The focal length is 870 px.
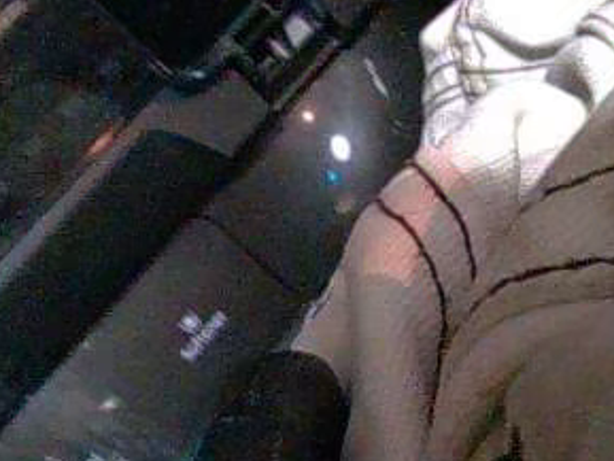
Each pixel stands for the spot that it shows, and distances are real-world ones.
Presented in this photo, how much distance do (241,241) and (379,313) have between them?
26.8cm

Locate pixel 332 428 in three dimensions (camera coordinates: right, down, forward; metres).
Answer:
(0.002, 0.019, 0.080)

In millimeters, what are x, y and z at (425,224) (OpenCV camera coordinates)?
(14, -1, 103)

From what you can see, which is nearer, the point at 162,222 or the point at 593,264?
the point at 593,264

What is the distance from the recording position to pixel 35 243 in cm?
32.2

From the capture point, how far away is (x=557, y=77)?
0.13m

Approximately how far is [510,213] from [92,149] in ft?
0.80

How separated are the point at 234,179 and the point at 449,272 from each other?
10.46 inches

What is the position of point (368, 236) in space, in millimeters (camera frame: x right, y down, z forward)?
(8, 1, 105)

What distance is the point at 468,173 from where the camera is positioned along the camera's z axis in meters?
0.11

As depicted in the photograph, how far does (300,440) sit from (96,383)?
285 millimetres

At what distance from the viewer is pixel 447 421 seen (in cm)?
7.3

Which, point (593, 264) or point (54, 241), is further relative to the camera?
point (54, 241)

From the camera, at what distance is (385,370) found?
8.4cm

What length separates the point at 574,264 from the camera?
2.79 inches

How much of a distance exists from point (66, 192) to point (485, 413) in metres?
0.27

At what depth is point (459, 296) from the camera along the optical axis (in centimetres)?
9.3

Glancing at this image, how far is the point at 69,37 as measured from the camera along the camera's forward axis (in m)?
0.30

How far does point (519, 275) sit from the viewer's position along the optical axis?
7.6cm

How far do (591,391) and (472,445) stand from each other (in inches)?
0.55
